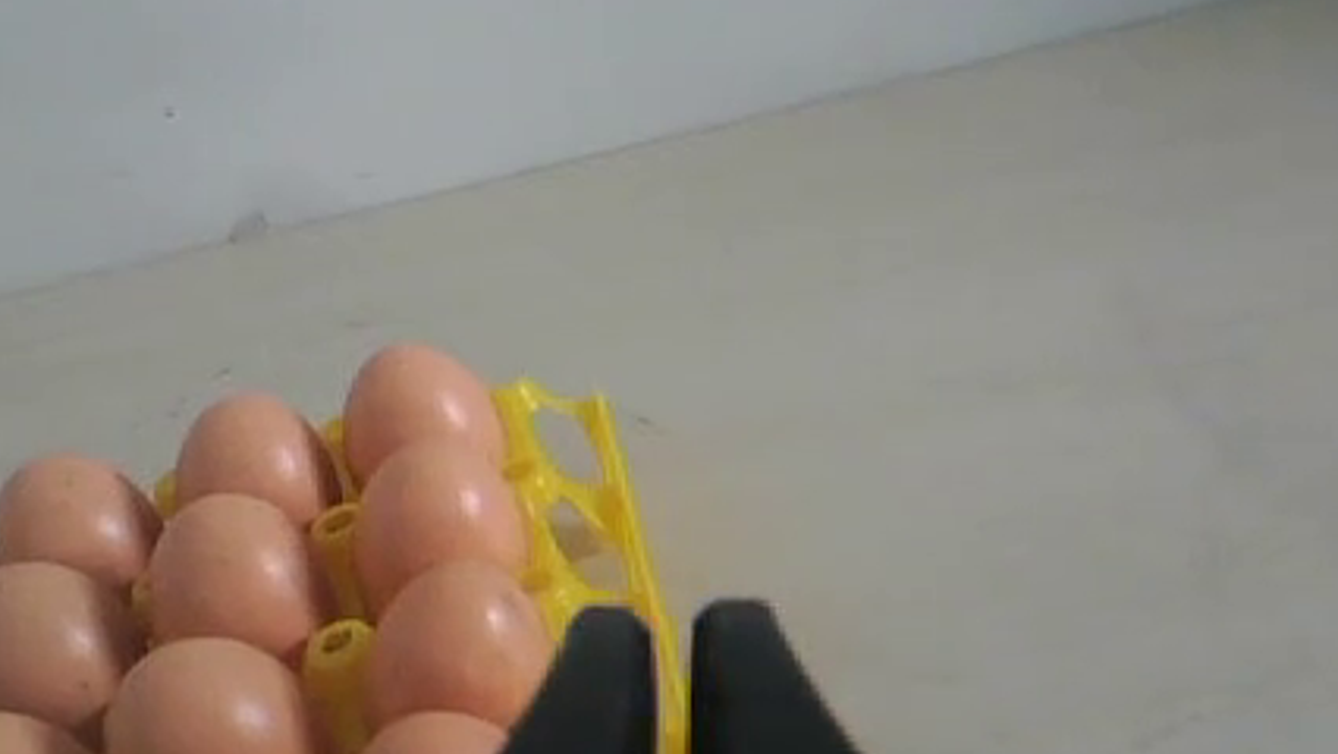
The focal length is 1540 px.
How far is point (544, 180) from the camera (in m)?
0.683
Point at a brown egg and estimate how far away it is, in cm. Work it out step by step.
Position in the image: (218, 724)
Edges: (104, 724), (311, 739)
Apparent size = √((311 − 104)² + (739 − 724)²) = 208 px
Actual size ≈ 4.4 cm
Depth = focal length × actual size ÷ apparent size = 1540 × 4.4 ÷ 208 = 32.6 cm
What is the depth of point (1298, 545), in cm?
38.6
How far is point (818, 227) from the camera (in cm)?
59.0
